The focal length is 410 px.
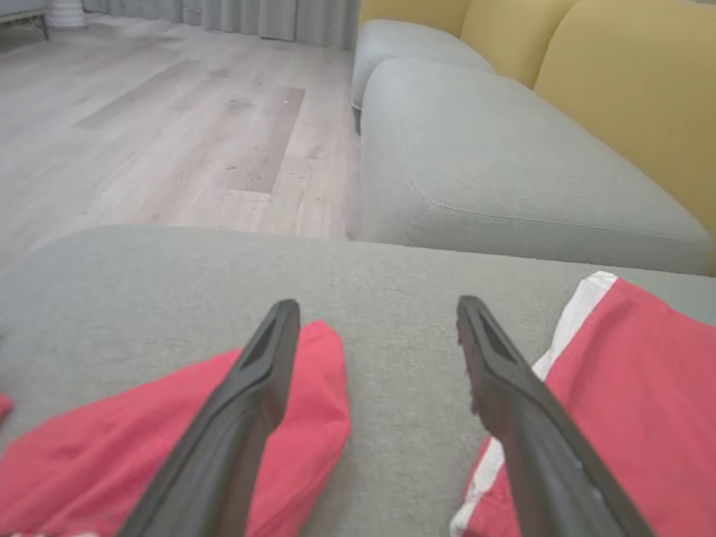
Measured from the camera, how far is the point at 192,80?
81.20 inches

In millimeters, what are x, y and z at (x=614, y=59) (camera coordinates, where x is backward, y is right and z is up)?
(-1044, 684, 560)

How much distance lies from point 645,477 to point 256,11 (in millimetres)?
3788

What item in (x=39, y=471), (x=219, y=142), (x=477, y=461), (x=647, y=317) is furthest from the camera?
(x=219, y=142)

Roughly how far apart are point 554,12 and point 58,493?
178.5 cm

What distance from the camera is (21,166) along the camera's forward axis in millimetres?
1159

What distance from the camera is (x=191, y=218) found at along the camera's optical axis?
1.06 meters

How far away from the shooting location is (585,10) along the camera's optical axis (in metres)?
1.22

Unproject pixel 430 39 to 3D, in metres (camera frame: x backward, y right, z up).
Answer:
(-1.940, 0.346, 1.101)

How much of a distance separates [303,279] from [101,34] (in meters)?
3.11

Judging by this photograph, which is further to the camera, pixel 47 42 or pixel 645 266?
pixel 47 42

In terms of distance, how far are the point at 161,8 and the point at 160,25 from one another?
0.756ft

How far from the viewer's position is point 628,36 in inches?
39.51

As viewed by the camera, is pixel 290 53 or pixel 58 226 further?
pixel 290 53

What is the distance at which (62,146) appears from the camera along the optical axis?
1.29 m

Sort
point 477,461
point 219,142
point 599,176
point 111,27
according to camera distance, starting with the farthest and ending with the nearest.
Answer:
1. point 111,27
2. point 219,142
3. point 599,176
4. point 477,461

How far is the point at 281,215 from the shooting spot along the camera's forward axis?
114.7 centimetres

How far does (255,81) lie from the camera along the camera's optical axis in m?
2.19

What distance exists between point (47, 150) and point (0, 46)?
4.713 feet

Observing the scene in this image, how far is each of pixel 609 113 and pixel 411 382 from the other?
3.584ft

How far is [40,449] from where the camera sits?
0.19 meters

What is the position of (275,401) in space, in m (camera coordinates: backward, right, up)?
(-0.083, -0.017, -0.027)
